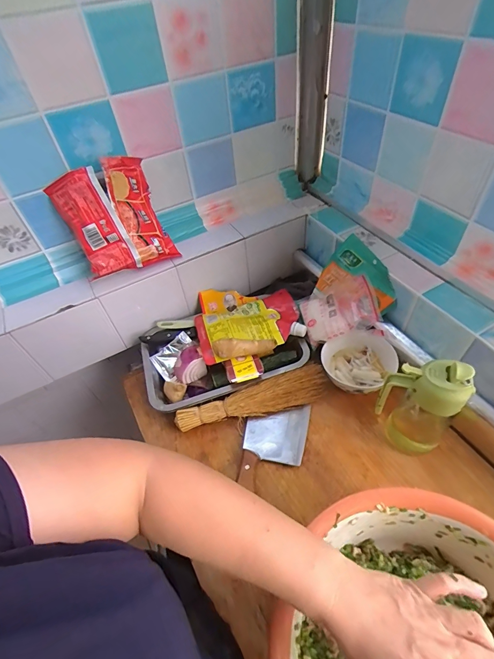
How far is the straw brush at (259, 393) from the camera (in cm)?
57.5
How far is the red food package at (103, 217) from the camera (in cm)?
58.0
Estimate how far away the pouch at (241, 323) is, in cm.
64.6
